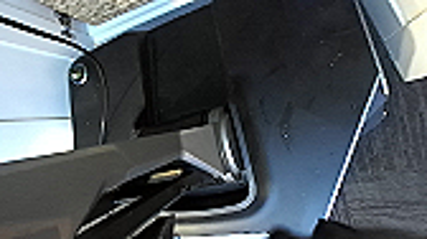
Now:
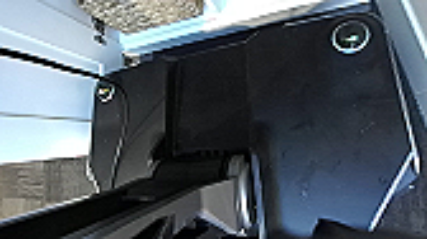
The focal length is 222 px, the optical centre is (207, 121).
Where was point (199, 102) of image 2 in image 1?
[175, 70]
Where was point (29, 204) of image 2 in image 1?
hidden
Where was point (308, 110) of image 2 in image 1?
[279, 54]
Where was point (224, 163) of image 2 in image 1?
[204, 116]
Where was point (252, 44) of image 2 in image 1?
[217, 2]
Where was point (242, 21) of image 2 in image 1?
out of view
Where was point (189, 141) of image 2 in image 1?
[170, 108]
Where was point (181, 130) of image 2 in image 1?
[161, 100]
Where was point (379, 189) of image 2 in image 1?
[352, 117]
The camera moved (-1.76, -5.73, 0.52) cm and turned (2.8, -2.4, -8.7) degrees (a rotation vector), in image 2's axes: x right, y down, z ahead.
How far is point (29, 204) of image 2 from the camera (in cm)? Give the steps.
In image 1: hidden, so can't triangulate
Estimated depth ~ 108.7 cm
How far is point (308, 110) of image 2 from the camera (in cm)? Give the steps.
In image 1: (279, 54)
Lens distortion: small
Without the rotation = (279, 54) rotated by (-2.8, 2.4, 8.7) degrees = (297, 77)
Disparity in y = 77 - 110 = -33 px
Pixels from centre = 77 - 121 = -44 px
Depth = (focal length * move down - pixels from centre * move ahead) / disparity = (222 * (-5.73) - (-44) * 0.52) / (-33) = (-1272.06 - (-22.88)) / (-33) = -1249.18 / (-33) = 37.9 cm
